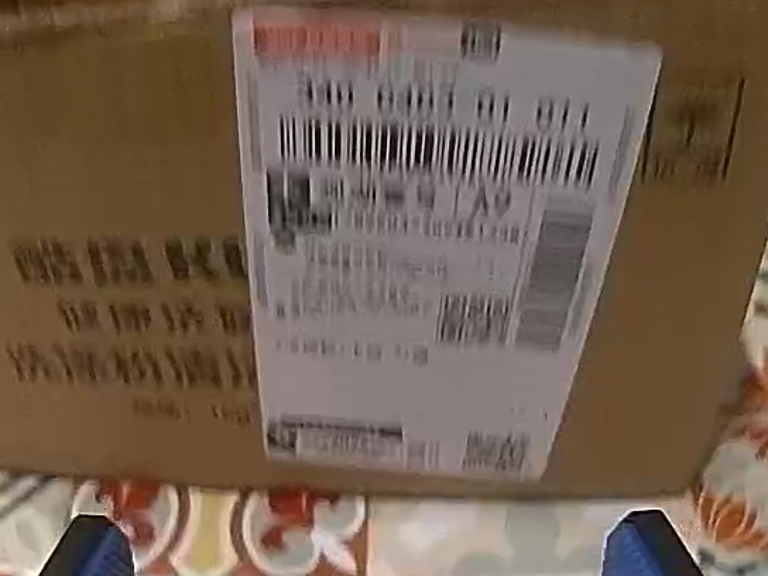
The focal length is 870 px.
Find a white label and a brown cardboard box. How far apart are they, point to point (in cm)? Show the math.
White label: at (439, 243), depth ~ 17.1 cm
Brown cardboard box: at (129, 229), depth ~ 17.6 cm
Gap in the image plane ~ 6.4 cm
Depth gap = 17.6 - 17.1 = 0.5 cm
Straight-line distance = sqrt(gap in the image plane**2 + depth gap**2) = sqrt(6.4**2 + 0.5**2) = 6.4 cm
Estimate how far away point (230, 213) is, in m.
0.170
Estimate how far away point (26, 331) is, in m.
0.202
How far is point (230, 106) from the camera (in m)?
0.153
